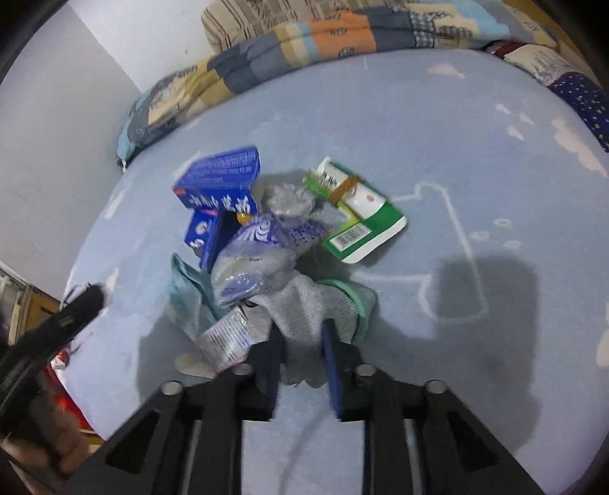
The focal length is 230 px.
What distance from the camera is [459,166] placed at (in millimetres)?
176

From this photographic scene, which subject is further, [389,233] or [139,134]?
[139,134]

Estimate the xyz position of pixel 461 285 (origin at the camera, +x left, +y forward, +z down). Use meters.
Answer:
(-0.112, 0.133, 0.016)

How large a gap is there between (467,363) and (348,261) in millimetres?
107

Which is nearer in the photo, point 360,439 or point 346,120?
point 360,439

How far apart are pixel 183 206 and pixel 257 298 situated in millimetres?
274

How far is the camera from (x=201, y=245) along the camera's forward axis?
0.208 m

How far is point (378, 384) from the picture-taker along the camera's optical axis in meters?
0.068

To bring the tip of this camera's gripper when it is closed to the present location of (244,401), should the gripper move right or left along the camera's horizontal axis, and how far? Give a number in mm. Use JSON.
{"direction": "left", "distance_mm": 19}

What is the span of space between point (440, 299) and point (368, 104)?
0.978 ft

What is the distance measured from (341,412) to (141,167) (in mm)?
865

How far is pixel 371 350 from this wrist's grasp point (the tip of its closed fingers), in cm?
5.1

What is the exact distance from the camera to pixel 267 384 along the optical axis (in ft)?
0.240

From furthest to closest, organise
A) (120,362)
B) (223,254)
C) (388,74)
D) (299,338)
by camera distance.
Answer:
(388,74) > (120,362) > (223,254) > (299,338)

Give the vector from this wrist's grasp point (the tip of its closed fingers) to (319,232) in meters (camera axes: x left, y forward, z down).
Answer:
(-0.012, 0.028, -0.057)

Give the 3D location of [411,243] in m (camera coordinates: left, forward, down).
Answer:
(-0.085, 0.163, -0.015)

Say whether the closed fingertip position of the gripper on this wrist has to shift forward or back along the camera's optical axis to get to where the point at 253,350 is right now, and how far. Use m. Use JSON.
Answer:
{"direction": "back", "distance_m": 0.037}

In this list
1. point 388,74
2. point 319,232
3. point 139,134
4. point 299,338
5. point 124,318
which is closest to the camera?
point 299,338

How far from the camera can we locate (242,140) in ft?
1.163

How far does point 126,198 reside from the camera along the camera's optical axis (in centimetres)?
51.5

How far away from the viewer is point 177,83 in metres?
0.572

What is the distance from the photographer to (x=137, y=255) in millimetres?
314

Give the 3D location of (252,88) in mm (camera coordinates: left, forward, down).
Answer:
(145, 552, -530)

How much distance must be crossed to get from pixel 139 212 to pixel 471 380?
57.0 centimetres

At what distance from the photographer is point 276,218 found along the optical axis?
0.473ft

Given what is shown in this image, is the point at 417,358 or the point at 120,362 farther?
the point at 120,362

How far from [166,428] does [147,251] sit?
33.4 centimetres
